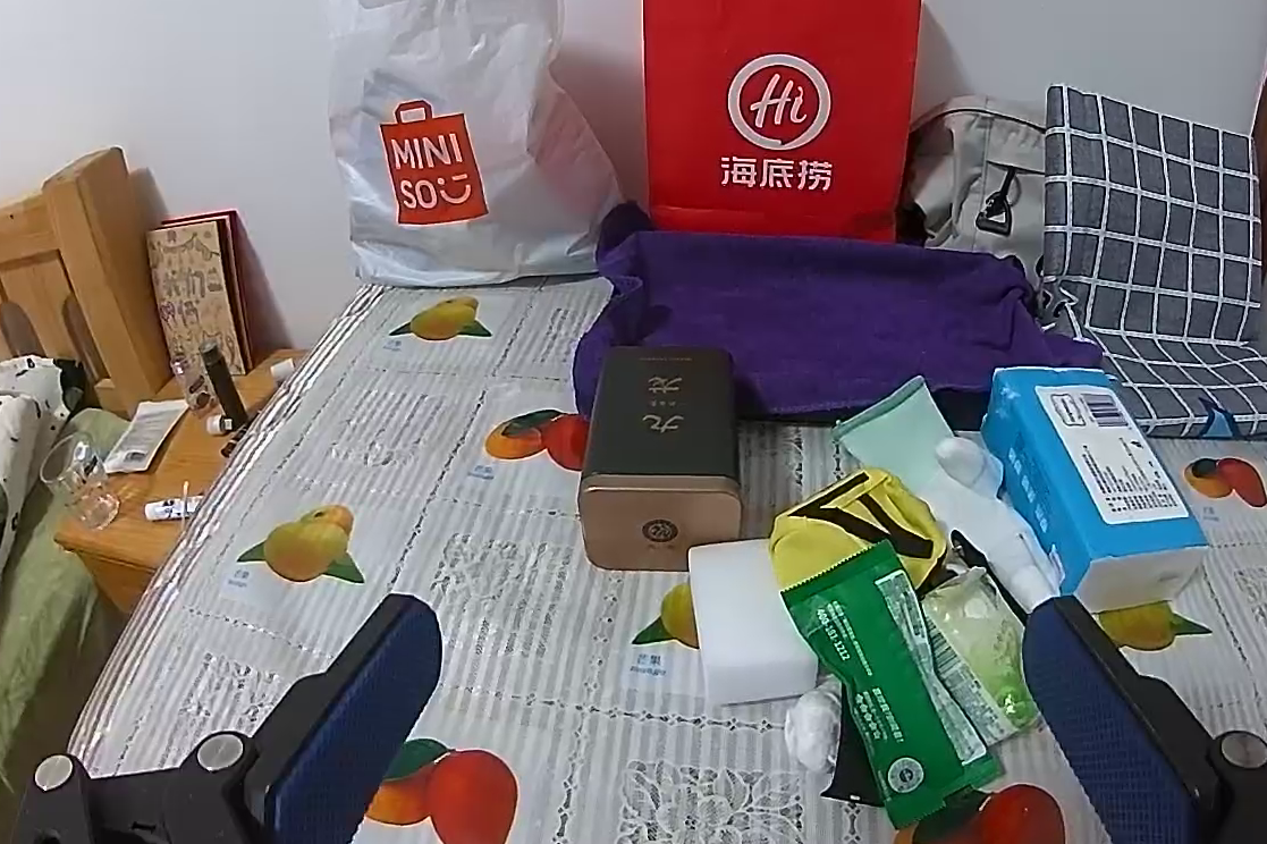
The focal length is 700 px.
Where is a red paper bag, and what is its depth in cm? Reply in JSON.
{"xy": [779, 72], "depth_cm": 52.6}
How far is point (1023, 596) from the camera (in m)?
0.324
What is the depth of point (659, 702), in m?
0.303
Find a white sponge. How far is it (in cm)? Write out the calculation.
Position in the image: (754, 656)
Opposite edges: (697, 628), (788, 615)
Apparent size = √((788 - 697)² + (628 - 615)²) = 92 px
Real size ≈ 4.1 cm
Distance from the camera = focal length · real size / apparent size = 700 · 4.1 / 92 = 31.2 cm
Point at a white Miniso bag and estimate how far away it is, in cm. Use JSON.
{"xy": [476, 175], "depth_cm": 49.3}
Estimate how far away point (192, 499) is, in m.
0.572
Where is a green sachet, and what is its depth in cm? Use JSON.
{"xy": [855, 615], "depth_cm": 29.1}
